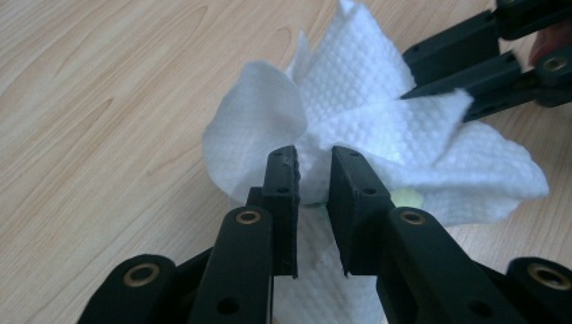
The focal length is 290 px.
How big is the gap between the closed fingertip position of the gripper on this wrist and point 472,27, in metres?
0.089

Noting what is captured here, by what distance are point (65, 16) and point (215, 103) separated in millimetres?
141

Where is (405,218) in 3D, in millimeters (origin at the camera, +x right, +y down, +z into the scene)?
(28, 13, 69)

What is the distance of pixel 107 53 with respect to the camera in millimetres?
206

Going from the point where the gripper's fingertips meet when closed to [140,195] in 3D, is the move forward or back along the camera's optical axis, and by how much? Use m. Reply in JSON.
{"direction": "forward", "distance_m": 0.056}

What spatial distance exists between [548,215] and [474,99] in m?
0.109

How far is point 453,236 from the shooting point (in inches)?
6.36

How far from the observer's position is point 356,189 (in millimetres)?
73

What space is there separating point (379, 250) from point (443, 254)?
0.78 inches

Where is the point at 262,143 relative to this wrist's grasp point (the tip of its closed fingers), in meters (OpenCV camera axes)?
(-0.019, -0.015, 0.003)

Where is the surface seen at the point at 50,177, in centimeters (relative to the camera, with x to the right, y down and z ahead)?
(-14.1, 0.9, 17.4)

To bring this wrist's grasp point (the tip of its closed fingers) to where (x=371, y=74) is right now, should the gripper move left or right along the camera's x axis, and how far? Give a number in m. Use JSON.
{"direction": "right", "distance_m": 0.020}

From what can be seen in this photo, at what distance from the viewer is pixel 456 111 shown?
0.335 ft

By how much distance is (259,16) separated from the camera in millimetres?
217

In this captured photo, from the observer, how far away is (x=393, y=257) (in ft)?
0.215

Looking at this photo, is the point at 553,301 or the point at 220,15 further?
the point at 220,15

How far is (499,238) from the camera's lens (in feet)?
0.529

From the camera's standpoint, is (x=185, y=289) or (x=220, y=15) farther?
(x=220, y=15)

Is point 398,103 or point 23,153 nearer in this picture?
point 398,103

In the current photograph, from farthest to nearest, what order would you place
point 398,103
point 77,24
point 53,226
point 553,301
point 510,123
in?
point 77,24 → point 510,123 → point 53,226 → point 398,103 → point 553,301

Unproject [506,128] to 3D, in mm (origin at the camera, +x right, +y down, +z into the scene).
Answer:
(140, -21, 185)

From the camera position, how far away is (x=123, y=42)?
20.9 centimetres

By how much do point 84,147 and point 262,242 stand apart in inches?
6.75

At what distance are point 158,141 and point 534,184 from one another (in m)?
0.187

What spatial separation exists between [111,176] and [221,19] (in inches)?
5.29

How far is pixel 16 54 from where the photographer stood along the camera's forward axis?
206 millimetres

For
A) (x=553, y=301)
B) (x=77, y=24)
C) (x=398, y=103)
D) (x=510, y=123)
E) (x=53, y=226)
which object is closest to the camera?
(x=553, y=301)
